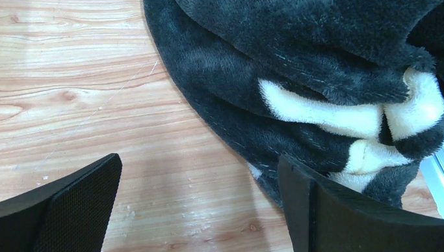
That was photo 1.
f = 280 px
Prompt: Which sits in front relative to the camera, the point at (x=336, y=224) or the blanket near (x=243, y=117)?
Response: Closer: the point at (x=336, y=224)

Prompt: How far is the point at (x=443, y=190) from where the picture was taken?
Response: I'd estimate 25.1 centimeters.

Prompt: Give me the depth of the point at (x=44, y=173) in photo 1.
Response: The point at (x=44, y=173) in photo 1 sits about 17.4 centimeters away.

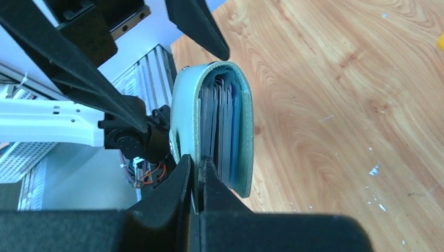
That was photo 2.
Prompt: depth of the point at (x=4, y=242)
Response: Maybe 3.0 centimeters.

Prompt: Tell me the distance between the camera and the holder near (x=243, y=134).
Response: The holder near (x=243, y=134) sits about 15.8 centimeters away.

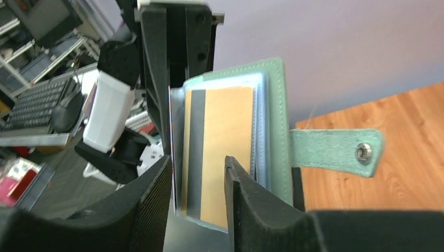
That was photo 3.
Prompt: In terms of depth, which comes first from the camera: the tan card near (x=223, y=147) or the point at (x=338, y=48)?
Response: The tan card near (x=223, y=147), by the look of it.

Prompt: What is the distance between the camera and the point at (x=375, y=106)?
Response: 68.1 centimeters, roughly.

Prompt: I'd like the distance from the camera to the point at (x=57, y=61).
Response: It's roughly 390.8 centimeters from the lens.

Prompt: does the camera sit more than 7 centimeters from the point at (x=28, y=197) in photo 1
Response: yes

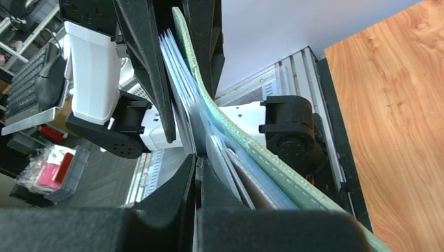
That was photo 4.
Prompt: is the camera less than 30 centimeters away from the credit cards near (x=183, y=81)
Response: yes

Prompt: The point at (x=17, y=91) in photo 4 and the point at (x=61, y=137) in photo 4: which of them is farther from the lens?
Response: The farther one is the point at (x=61, y=137) in photo 4.

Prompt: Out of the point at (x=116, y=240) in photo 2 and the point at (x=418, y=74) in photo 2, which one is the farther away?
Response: The point at (x=418, y=74) in photo 2, I'd say.

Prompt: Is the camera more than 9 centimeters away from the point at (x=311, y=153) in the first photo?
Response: yes

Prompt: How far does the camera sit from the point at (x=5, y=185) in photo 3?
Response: Looks like 290.4 centimeters.

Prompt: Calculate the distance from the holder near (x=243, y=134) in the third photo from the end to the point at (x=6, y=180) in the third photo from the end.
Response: About 92.0 centimeters apart.

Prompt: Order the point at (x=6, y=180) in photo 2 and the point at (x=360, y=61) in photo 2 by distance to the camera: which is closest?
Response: That would be the point at (x=360, y=61) in photo 2.

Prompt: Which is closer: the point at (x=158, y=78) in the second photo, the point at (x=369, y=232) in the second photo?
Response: The point at (x=369, y=232) in the second photo is in front.

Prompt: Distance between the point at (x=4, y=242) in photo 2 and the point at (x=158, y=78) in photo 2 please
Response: ~64.6 centimeters

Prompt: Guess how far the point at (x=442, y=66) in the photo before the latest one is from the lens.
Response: Close to 65.4 centimeters.

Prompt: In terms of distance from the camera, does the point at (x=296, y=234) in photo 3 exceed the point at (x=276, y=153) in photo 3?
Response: no

